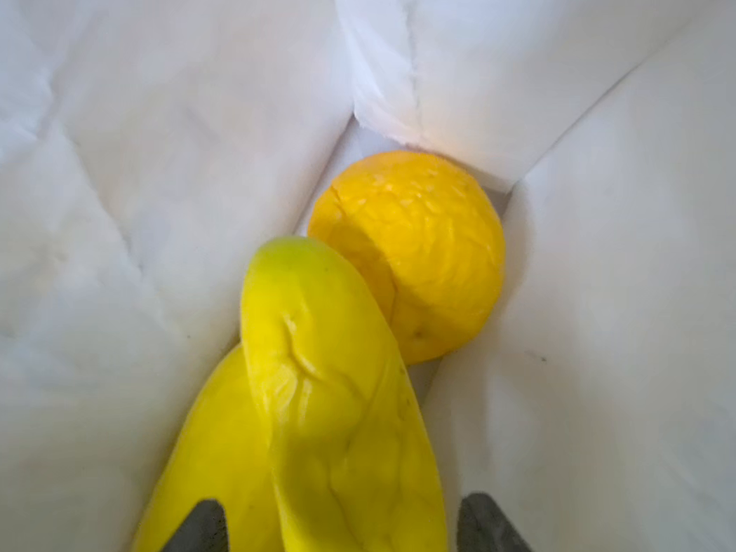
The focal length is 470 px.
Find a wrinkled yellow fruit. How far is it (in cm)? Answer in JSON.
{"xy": [351, 455], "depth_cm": 11.2}
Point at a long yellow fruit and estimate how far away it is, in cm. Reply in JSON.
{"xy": [220, 461], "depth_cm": 16.0}
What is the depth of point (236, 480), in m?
0.16
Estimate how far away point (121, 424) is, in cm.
16.9
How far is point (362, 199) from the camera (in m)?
0.15
